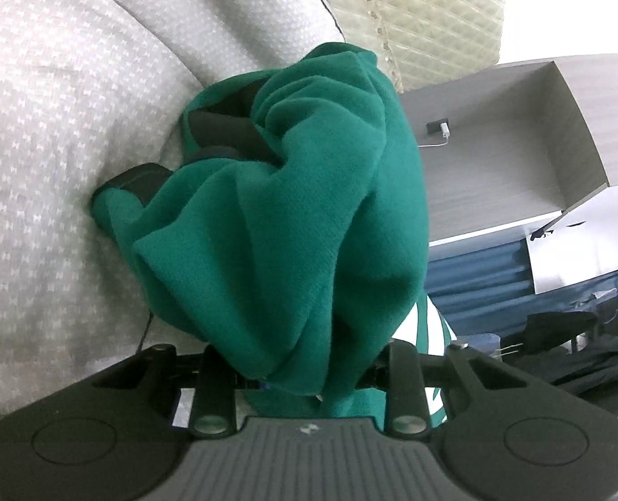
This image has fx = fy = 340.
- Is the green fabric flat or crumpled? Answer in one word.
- Crumpled
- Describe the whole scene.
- A black gripper is holding or pressing against a bunched-up green piece of fabric with dark parts, over a pale grey patterned cloth surface. To the right there is a grey open shelf or cabinet with a white plug and cable in it, and blue fabric beyond it. Some dark items and green-and-white striped material are also visible on the right.
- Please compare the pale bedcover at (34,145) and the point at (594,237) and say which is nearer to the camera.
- The pale bedcover at (34,145).
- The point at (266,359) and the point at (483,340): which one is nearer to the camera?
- The point at (266,359).
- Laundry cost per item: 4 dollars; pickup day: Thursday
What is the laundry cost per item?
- The laundry cost is 4 dollars per item.
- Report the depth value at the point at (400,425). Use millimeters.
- Roughly 61 mm.
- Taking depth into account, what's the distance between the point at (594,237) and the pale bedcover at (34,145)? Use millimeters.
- Roughly 2389 mm.
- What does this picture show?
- It shows a bunched green piece of fabric at the jaws of a black gripper, above a pale grey patterned surface in a room.
